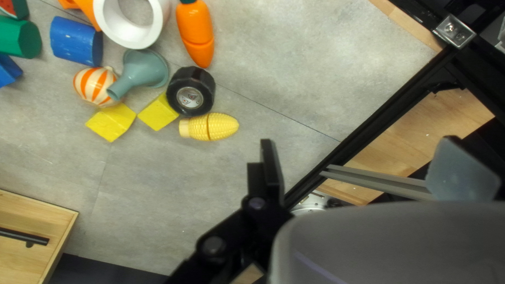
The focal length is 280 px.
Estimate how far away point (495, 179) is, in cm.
11.3
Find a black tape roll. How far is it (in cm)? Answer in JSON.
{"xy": [192, 85], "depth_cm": 32.1}
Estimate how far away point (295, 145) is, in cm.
42.5
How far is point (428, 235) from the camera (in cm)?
7.3
